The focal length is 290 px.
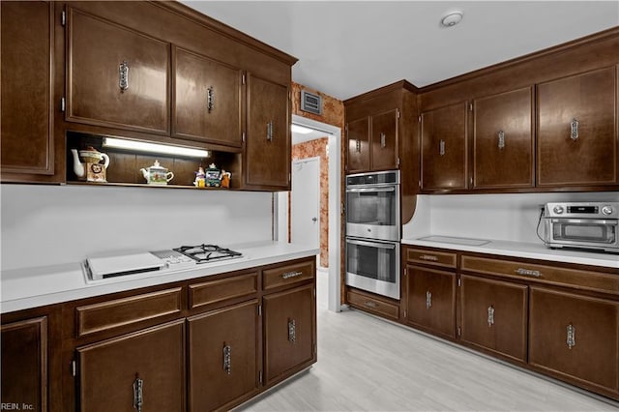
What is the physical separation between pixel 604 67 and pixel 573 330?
1949mm

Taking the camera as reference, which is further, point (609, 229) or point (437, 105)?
point (437, 105)

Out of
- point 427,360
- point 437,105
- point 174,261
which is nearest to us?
point 174,261

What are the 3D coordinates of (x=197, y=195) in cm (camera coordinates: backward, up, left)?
(-228, 8, 87)

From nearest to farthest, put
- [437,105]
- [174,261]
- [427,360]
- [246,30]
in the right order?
1. [174,261]
2. [246,30]
3. [427,360]
4. [437,105]

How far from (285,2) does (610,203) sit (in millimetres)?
2704

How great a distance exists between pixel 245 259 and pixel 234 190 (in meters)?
0.62

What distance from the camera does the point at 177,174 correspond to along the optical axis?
2174 millimetres

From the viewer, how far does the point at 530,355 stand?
7.47 feet

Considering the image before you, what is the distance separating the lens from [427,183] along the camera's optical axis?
3.19 meters

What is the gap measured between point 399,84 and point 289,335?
263cm

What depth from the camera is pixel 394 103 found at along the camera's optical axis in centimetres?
315

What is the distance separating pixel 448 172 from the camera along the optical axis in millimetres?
3029

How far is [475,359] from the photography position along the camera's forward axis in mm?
2533

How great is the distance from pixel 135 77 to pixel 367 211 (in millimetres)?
2517

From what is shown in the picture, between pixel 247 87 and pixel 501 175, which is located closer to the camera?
pixel 247 87

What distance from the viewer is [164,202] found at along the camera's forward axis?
2100 millimetres

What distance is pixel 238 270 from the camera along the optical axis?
182cm

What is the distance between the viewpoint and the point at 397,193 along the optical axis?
3100 mm

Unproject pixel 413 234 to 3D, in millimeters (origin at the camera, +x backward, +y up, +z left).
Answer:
(-3256, -319, -1162)

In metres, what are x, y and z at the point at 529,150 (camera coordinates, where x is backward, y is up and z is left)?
(-2.52, 0.48, -1.90)

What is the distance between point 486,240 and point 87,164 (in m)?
3.41

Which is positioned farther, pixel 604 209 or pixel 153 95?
pixel 604 209
